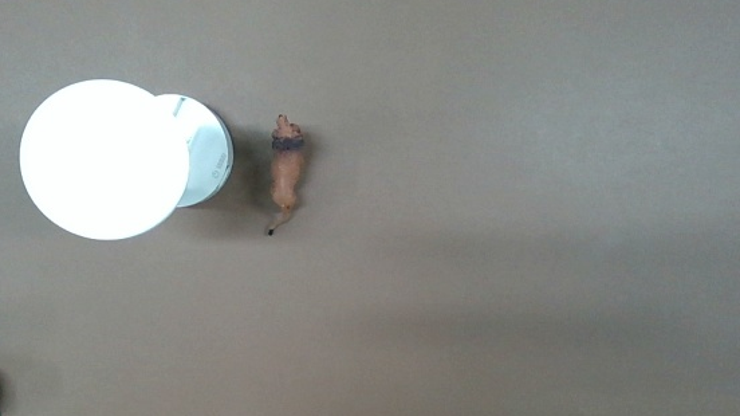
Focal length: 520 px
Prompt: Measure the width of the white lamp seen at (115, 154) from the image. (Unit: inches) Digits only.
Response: 4.4

